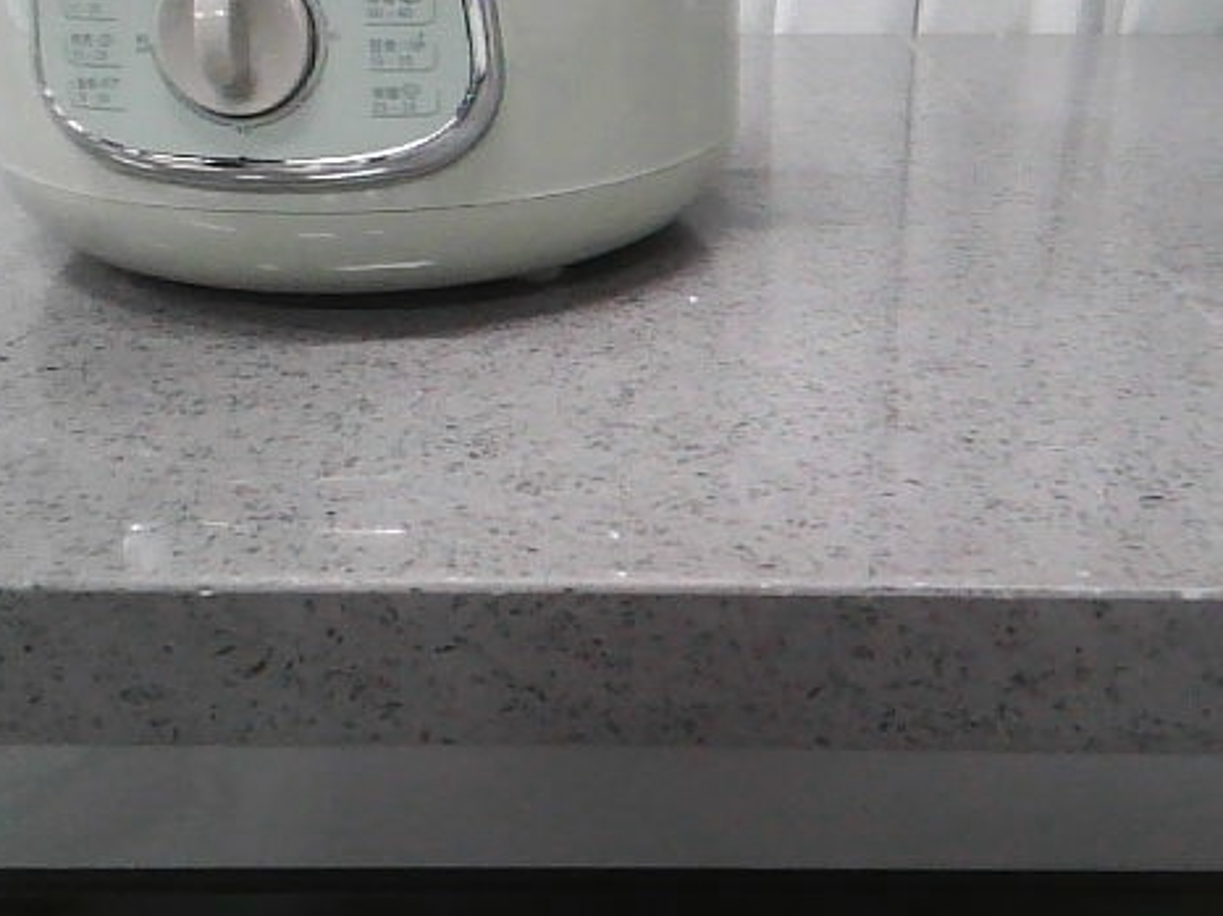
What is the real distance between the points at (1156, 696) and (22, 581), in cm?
22.5
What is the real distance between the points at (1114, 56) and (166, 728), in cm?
77.2
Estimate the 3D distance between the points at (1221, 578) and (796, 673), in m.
0.085
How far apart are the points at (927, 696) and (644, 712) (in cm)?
5.7
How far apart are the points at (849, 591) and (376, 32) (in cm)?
18.0
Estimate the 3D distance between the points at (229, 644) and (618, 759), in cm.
9.0
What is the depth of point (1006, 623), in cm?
25.3
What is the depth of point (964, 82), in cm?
84.0
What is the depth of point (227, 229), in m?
0.343
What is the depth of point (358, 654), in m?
0.257
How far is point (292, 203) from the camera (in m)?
0.340
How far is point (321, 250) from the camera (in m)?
0.345
